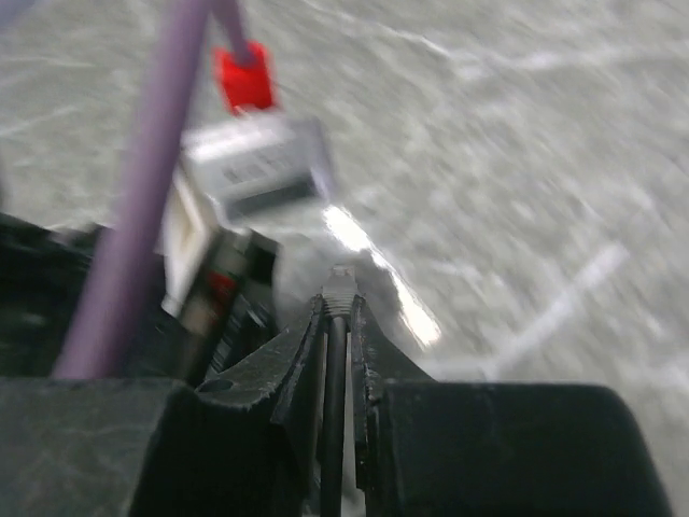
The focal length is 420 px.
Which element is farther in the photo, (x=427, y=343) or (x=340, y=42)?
(x=340, y=42)

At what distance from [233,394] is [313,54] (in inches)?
11.24

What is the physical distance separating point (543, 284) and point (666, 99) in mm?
133

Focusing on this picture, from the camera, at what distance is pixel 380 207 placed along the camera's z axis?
0.258 meters

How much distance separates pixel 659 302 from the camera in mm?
214

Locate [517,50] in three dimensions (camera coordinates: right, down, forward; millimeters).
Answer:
(106, -132, 270)

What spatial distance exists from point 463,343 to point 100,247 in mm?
177

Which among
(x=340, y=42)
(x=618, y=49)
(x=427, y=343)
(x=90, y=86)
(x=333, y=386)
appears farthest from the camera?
(x=90, y=86)

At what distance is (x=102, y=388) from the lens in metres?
0.034

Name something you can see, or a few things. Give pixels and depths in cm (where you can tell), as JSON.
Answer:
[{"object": "black cable", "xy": [336, 409]}, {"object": "plug", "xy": [340, 282], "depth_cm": 15.6}]

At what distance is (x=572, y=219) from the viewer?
23.4cm

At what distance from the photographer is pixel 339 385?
0.128m

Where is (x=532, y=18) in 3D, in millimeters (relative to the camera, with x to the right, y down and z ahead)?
(117, -155, 274)

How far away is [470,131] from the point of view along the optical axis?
10.25 inches

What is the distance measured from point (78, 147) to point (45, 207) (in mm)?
51

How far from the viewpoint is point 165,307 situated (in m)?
0.133

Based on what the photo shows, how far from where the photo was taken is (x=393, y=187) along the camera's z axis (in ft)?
0.854

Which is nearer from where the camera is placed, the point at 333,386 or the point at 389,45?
the point at 333,386
